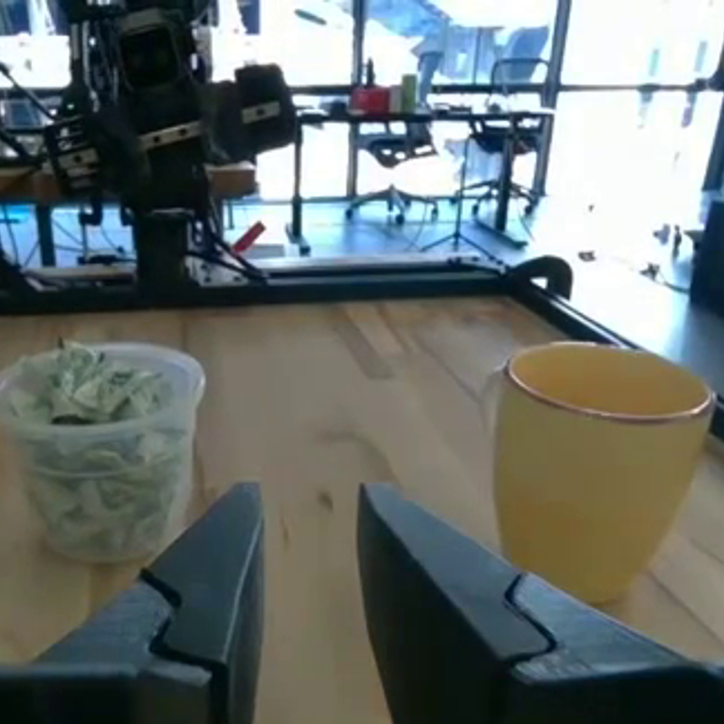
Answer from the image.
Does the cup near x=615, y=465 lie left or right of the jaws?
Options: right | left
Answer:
right
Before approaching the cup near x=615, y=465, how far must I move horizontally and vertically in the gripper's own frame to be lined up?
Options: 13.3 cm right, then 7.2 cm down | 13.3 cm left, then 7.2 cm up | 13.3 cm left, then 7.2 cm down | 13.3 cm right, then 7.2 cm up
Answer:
13.3 cm right, then 7.2 cm down
